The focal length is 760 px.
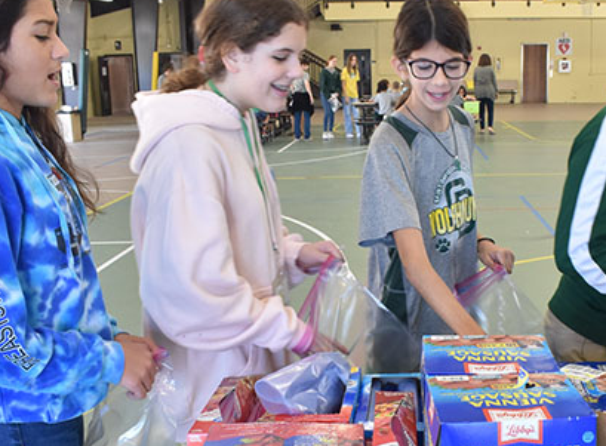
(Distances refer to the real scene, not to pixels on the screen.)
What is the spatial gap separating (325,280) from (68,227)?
743mm

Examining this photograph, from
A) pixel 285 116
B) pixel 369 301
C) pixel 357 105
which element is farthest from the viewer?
pixel 285 116

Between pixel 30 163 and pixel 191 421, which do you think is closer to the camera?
pixel 30 163

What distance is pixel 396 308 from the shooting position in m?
2.06

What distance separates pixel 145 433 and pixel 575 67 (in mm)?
27694

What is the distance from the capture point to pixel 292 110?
51.8ft

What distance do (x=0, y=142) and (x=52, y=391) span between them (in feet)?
1.45

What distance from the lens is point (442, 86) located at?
1921mm

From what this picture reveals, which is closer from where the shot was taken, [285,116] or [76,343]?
[76,343]

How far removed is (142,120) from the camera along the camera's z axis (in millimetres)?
1705

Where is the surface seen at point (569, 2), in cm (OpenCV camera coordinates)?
(850, -702, 2458)

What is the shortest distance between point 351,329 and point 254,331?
16.9 inches

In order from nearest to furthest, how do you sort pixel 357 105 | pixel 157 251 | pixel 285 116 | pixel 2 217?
pixel 2 217 → pixel 157 251 → pixel 357 105 → pixel 285 116

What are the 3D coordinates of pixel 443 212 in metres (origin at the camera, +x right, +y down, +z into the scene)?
(0.37, -0.03, 2.01)

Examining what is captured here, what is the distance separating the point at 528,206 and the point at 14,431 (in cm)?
728

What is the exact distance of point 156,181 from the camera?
1.58 metres

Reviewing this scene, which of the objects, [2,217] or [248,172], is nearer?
[2,217]

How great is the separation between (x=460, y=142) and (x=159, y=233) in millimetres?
930

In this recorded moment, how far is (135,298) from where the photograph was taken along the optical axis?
5.31 m

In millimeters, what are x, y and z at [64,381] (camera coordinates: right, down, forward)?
(-422, 281, 1344)

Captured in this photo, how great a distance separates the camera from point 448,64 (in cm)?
192

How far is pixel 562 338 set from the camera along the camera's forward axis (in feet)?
6.66

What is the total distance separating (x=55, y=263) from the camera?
1381mm
